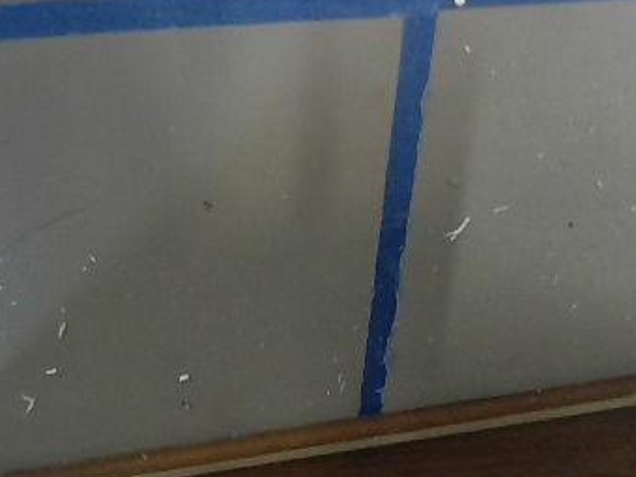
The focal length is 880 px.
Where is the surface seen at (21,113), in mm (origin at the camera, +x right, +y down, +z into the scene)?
(-82, -35, 239)

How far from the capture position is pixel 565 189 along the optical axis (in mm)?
302

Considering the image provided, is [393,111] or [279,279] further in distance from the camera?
[279,279]

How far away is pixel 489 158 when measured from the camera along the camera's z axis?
28.7 centimetres

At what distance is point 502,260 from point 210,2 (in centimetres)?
13.9

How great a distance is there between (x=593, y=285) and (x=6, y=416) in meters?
0.22

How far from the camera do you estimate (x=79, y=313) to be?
0.912 ft

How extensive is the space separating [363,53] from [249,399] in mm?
132

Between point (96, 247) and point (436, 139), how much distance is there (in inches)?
4.37

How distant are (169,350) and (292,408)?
5.6 cm

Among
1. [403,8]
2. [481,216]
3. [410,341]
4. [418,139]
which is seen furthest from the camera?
[410,341]

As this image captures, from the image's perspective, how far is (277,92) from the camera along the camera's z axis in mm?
256

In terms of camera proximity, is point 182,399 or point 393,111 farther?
point 182,399

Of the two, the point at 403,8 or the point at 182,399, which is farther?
the point at 182,399

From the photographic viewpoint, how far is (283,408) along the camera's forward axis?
32.2cm

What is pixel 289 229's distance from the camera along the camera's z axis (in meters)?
0.28

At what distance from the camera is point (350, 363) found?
320 millimetres

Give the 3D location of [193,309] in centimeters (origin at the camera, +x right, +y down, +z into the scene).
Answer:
(-4.1, 2.4, 28.9)

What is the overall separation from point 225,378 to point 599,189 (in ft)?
0.47

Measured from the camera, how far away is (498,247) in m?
0.31

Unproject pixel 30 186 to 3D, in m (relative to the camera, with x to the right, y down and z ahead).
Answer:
(-0.084, -0.016, 0.251)

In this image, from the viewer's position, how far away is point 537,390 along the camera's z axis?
350 millimetres

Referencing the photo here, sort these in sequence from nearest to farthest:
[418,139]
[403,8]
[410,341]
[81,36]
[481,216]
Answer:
[81,36] → [403,8] → [418,139] → [481,216] → [410,341]
